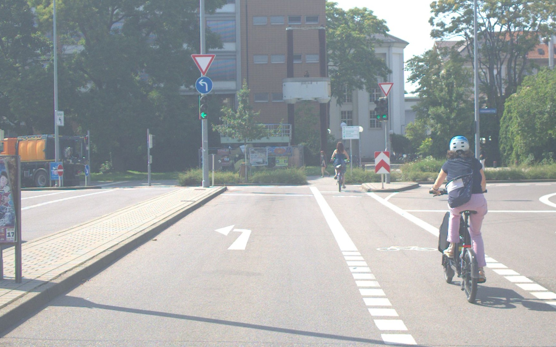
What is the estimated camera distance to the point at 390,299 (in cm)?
1117

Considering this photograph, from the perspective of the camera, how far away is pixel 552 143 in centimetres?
7810

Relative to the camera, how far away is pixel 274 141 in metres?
76.1

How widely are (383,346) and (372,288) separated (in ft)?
11.2

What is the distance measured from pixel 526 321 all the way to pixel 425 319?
90 cm

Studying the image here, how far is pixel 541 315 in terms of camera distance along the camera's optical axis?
10252 millimetres

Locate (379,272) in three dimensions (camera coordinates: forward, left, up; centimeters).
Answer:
(1342, -123, -120)

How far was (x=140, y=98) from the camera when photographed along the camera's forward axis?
7603cm

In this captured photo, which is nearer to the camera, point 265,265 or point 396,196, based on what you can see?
point 265,265

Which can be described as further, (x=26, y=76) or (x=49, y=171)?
(x=26, y=76)

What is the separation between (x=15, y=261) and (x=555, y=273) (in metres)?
6.51

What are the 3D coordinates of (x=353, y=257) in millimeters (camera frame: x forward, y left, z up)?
(15121, -1037, -1143)

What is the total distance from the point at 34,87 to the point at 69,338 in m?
66.0

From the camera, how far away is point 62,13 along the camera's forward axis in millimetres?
73770

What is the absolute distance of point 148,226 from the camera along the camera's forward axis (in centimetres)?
1844

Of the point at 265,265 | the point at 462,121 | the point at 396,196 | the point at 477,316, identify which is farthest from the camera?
the point at 462,121

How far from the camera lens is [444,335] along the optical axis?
30.0 ft

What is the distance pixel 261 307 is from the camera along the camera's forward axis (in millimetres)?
10368

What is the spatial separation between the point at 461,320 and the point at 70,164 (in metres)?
45.7

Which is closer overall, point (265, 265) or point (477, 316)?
point (477, 316)

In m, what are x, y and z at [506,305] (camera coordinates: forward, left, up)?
(10.86, -2.25, -1.29)

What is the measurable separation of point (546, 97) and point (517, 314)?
60.9 meters

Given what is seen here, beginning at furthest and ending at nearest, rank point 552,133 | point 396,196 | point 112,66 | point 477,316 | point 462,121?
point 112,66, point 552,133, point 462,121, point 396,196, point 477,316
